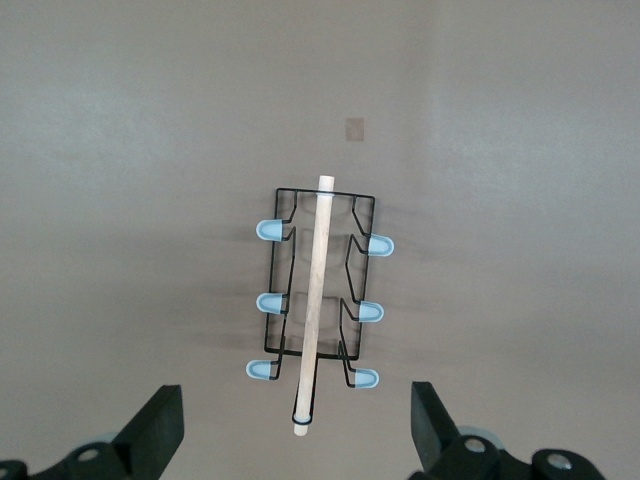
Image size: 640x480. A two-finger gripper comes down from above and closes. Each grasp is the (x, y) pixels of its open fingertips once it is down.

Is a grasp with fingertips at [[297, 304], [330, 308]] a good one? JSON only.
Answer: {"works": true}

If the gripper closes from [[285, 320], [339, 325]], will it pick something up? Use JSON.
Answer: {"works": true}

